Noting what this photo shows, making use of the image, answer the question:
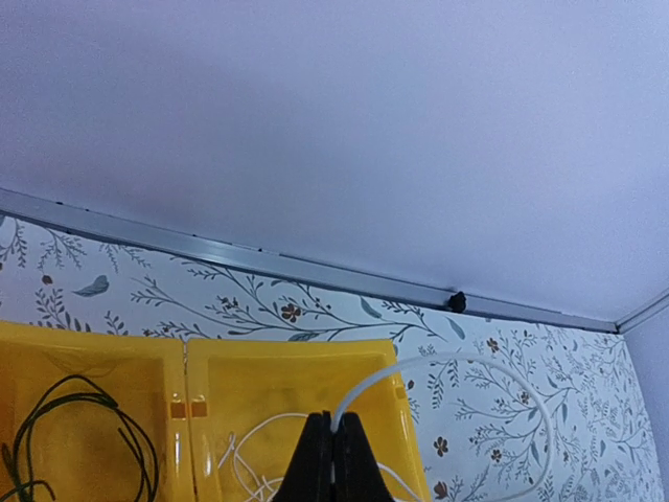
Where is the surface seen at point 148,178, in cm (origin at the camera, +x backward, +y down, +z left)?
(-24.2, -5.1, 13.8)

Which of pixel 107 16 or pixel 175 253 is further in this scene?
pixel 175 253

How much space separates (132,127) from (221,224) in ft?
0.373

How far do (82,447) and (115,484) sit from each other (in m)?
0.030

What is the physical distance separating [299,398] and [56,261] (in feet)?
0.673

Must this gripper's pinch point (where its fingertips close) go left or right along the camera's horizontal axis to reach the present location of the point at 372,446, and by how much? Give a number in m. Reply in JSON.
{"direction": "right", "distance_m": 0.024}

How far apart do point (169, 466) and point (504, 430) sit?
31.9cm

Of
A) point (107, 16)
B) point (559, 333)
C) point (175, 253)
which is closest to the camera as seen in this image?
point (107, 16)

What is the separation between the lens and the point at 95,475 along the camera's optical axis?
0.481 feet

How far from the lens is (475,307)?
0.403 meters

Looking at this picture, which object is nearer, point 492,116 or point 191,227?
point 492,116

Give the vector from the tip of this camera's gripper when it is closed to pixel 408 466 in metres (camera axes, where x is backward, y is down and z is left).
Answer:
(-0.071, 0.067, -0.041)

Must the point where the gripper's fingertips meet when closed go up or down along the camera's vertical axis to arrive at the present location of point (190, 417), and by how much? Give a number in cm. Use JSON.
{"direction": "down", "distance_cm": 2.2}

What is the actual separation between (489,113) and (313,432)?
22.2 cm

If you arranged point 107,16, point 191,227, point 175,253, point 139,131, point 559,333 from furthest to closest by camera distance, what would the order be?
1. point 559,333
2. point 191,227
3. point 175,253
4. point 139,131
5. point 107,16

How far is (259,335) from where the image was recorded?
0.256 m

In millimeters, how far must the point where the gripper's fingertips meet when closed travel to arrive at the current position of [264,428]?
146

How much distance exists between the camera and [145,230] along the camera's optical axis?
0.275 m

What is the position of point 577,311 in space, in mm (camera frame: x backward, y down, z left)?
(-519, 114, -434)

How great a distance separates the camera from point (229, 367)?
0.163 meters

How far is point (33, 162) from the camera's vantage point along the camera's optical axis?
0.211 meters

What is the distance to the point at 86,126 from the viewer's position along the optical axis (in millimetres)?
196

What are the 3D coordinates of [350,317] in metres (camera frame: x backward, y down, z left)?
(-0.302, 0.061, -0.017)

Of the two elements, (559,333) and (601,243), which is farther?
(559,333)

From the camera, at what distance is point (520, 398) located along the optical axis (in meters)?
0.335

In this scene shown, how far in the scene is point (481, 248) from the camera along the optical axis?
1.122ft

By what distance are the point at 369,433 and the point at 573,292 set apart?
1.429 ft
